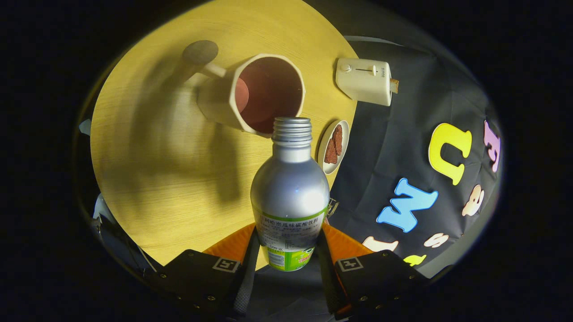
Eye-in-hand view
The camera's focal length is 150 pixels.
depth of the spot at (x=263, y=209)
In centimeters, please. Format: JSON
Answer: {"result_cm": 9.4}
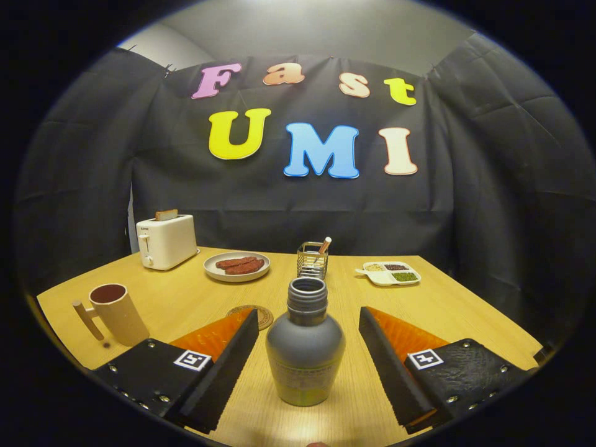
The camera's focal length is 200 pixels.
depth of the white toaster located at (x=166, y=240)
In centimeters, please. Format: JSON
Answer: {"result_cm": 51.6}
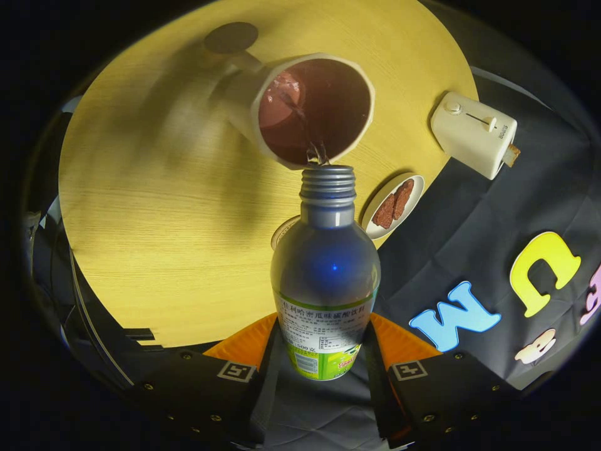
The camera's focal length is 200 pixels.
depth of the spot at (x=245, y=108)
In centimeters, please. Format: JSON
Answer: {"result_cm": 10.1}
